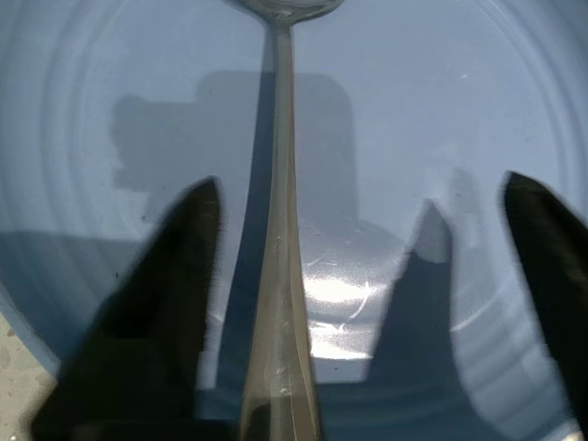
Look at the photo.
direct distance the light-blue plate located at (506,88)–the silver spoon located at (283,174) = 9 cm
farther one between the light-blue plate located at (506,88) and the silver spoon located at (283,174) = The light-blue plate
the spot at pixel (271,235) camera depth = 13 cm
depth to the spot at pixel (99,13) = 14 cm
